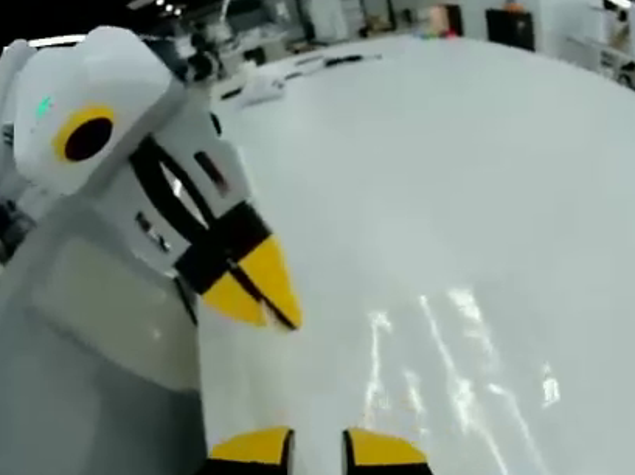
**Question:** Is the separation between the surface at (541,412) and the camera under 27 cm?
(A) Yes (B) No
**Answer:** A

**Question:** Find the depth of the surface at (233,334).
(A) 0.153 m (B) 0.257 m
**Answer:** B

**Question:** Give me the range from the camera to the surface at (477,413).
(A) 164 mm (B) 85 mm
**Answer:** A

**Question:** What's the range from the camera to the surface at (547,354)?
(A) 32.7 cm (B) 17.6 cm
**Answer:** B

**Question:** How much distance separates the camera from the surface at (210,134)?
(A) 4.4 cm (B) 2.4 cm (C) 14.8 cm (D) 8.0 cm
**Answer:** C

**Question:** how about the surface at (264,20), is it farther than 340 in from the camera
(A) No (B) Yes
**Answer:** A

